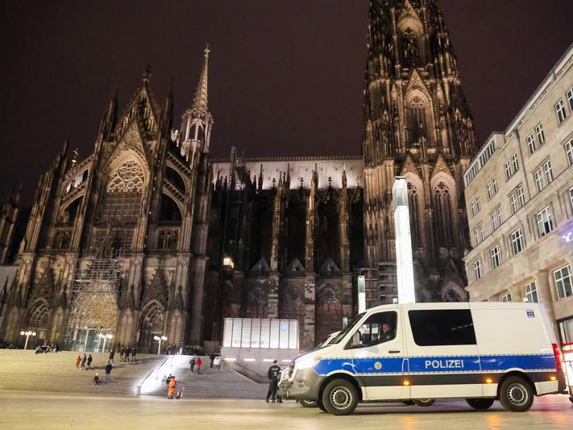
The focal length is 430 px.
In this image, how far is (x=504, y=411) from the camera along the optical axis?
8.35m

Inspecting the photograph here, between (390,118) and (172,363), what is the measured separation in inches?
1292

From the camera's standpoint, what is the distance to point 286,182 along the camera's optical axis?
5044 centimetres

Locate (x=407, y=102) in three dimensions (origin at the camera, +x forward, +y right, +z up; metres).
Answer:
(48.12, 13.47, 12.57)

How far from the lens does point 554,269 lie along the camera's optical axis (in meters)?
19.6

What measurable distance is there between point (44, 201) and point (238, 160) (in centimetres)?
2615

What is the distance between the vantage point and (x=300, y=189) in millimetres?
53921

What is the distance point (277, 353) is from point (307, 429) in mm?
28976

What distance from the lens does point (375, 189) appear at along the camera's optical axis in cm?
4358

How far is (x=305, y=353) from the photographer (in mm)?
9020

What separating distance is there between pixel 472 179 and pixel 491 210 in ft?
12.9

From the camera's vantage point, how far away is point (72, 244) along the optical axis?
40149 mm

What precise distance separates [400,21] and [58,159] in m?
42.5

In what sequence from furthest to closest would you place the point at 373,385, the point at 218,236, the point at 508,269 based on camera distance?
1. the point at 218,236
2. the point at 508,269
3. the point at 373,385

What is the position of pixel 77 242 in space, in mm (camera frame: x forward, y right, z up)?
(40048, -19166, -2514)

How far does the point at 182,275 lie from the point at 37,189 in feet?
61.7

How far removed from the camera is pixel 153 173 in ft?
140

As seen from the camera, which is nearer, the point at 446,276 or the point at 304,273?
the point at 446,276

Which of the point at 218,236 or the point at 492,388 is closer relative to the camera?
the point at 492,388

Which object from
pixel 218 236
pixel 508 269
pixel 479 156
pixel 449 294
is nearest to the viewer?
pixel 508 269

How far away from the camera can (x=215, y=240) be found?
45.1m

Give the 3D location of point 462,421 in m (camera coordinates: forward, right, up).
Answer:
(6.31, 2.58, -3.02)

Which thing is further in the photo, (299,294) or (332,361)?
(299,294)
